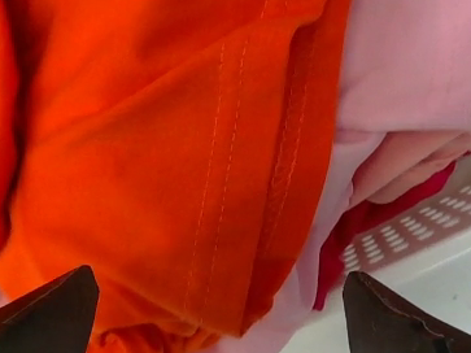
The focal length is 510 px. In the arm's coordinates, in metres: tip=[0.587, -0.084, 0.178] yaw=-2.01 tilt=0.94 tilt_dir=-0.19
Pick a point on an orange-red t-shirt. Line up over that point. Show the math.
Orange-red t-shirt: at (151, 103)
Spot straight below the gripper: (233, 279)
Error right in the image: about -0.024 m
Error up in the image: about 0.056 m
Image right, in the arm's axes = (cos(yaw), sin(yaw)) = (cos(-2.01), sin(-2.01)) = (-0.425, -0.905)
Image up, in the arm's axes = (-sin(yaw), cos(yaw)) = (0.905, -0.425)
Move = error right * image right + error up * image up = -0.024 * (-0.425, -0.905) + 0.056 * (0.905, -0.425) = (0.061, -0.002) m
Goal = tip + move = (0.587, -0.084) + (0.061, -0.002) = (0.648, -0.086) m
Distance to move = sqrt(0.061^2 + (-0.002)^2) = 0.061 m
Lined up to begin with (within 0.02 m)? 0.061 >= 0.02, so no
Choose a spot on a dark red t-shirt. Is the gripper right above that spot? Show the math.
Dark red t-shirt: at (386, 216)
Spot straight below the gripper: (233, 279)
Error right in the image: about 0.043 m
Error up in the image: about 0.024 m
Image right, in the arm's axes = (cos(yaw), sin(yaw)) = (cos(-2.01), sin(-2.01)) = (-0.425, -0.905)
Image up, in the arm's axes = (-sin(yaw), cos(yaw)) = (0.905, -0.425)
Move = error right * image right + error up * image up = 0.043 * (-0.425, -0.905) + 0.024 * (0.905, -0.425) = (0.003, -0.049) m
Goal = tip + move = (0.587, -0.084) + (0.003, -0.049) = (0.590, -0.133) m
Distance to move = sqrt(0.003^2 + (-0.049)^2) = 0.049 m
Lined up (within 0.02 m)? 0.049 >= 0.02, so no
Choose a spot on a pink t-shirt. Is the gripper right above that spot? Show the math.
Pink t-shirt: at (415, 38)
Spot straight below the gripper: (233, 279)
Error right in the image: about 0.055 m
Error up in the image: about 0.082 m
Image right, in the arm's axes = (cos(yaw), sin(yaw)) = (cos(-2.01), sin(-2.01)) = (-0.425, -0.905)
Image up, in the arm's axes = (-sin(yaw), cos(yaw)) = (0.905, -0.425)
Move = error right * image right + error up * image up = 0.055 * (-0.425, -0.905) + 0.082 * (0.905, -0.425) = (0.051, -0.085) m
Goal = tip + move = (0.587, -0.084) + (0.051, -0.085) = (0.638, -0.169) m
Distance to move = sqrt(0.051^2 + (-0.085)^2) = 0.099 m
Lined up (within 0.02 m)? 0.099 >= 0.02, so no
